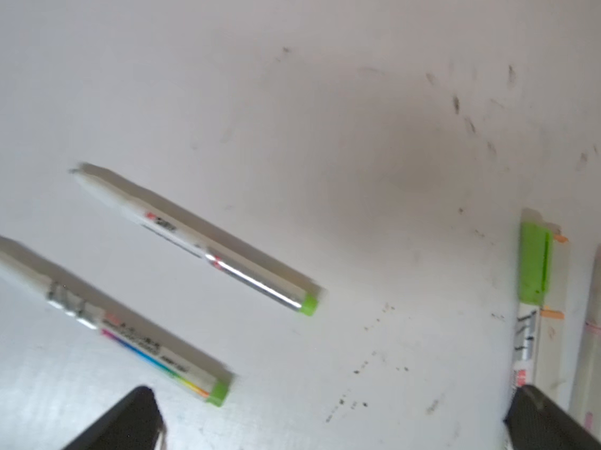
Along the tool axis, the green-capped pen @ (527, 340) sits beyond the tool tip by 0.081 meters.
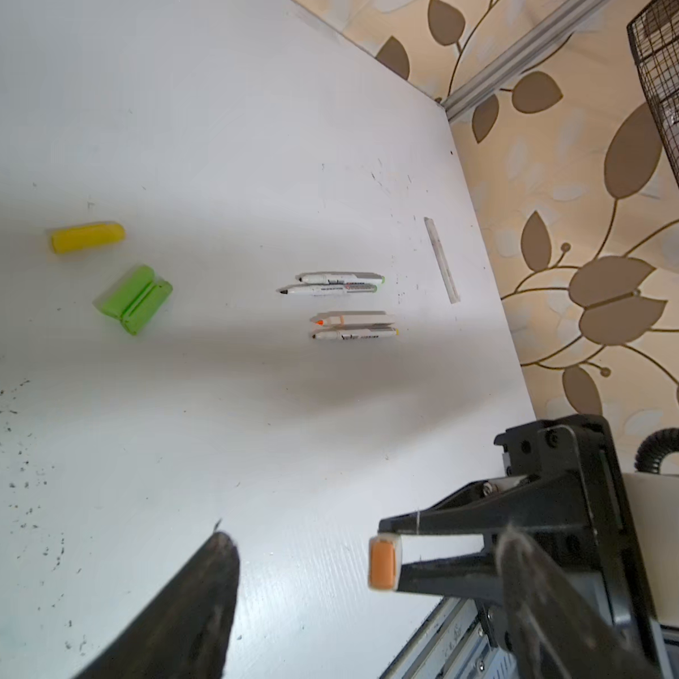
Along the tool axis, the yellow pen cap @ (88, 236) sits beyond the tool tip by 0.187 meters.
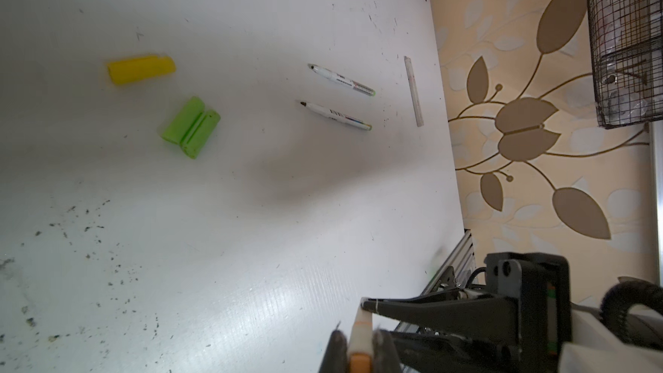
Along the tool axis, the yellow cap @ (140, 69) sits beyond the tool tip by 0.141 meters.
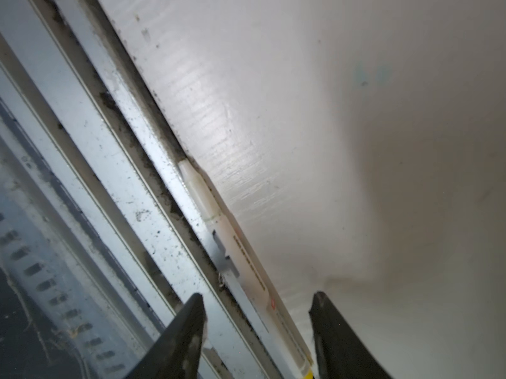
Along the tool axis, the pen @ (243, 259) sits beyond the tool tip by 0.013 meters.
